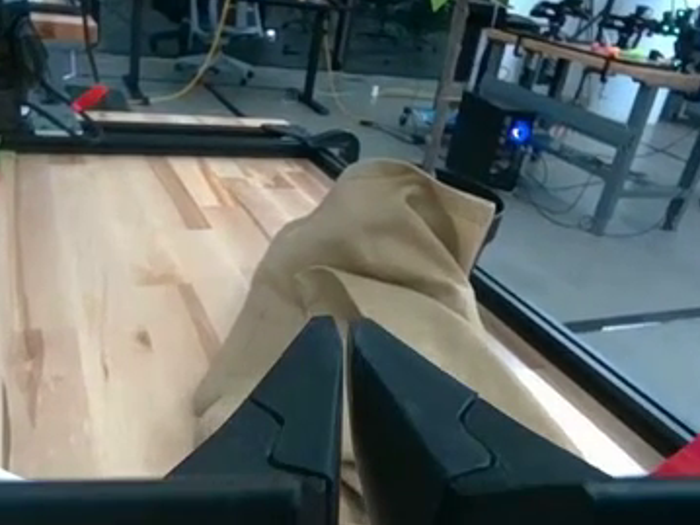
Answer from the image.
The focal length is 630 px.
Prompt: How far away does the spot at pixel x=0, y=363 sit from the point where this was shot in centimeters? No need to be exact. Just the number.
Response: 35

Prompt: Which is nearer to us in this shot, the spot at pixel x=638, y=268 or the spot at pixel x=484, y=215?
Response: spot at pixel x=484, y=215

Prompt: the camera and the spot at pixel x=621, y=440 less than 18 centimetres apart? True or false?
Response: False

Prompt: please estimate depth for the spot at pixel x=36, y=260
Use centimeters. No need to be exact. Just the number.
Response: 46

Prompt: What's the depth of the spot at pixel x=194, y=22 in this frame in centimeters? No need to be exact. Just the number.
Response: 459

